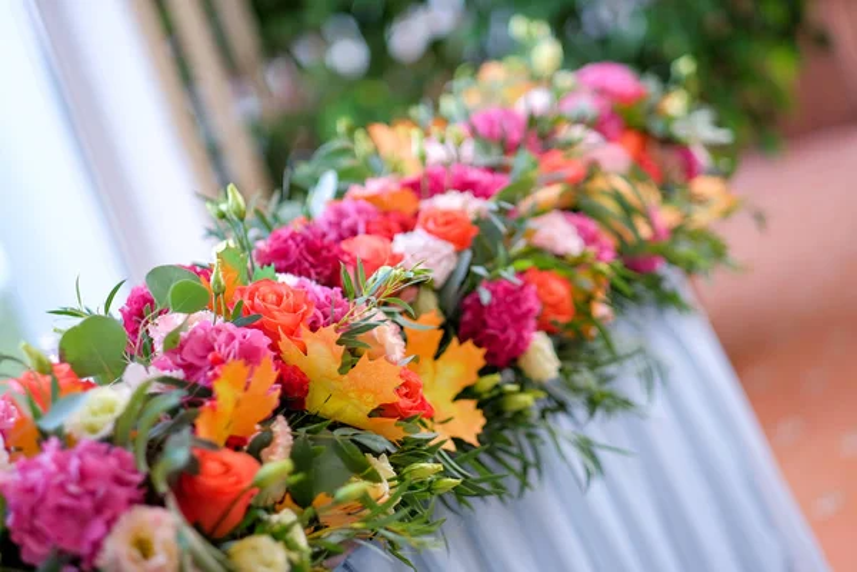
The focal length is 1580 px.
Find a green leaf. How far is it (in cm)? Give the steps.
Location: (150, 422)
Endpoints: (137, 469), (170, 392)
Size in pixels = √((170 - 137)² + (469 - 392)²) = 84 px
Actual size ≈ 5.3 cm
Distance from the camera = focal length · actual size / size in pixels = 1580 · 5.3 / 84 = 99.7 cm
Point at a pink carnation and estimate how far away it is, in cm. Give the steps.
Location: (214, 351)
Endpoints: (153, 363), (269, 339)
Size in pixels = √((269 - 153)² + (363 - 339)²) = 118 px
Actual size ≈ 8.1 cm
Distance from the camera = focal length · actual size / size in pixels = 1580 · 8.1 / 118 = 108.5 cm
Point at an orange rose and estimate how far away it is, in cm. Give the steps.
Location: (217, 491)
Endpoints: (199, 525), (237, 452)
Size in pixels = √((237 - 199)² + (525 - 452)²) = 82 px
Actual size ≈ 5.3 cm
Distance from the camera = focal length · actual size / size in pixels = 1580 · 5.3 / 82 = 102.1 cm
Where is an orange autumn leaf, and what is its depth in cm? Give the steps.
Location: (447, 379)
Endpoints: (424, 313), (474, 445)
Size in pixels = √((474 - 424)² + (445 - 313)²) = 141 px
Actual size ≈ 11.9 cm
Distance from the camera = focal length · actual size / size in pixels = 1580 · 11.9 / 141 = 133.3 cm
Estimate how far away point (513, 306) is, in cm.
142.0
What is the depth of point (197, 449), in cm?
101.5
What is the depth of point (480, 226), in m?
1.473
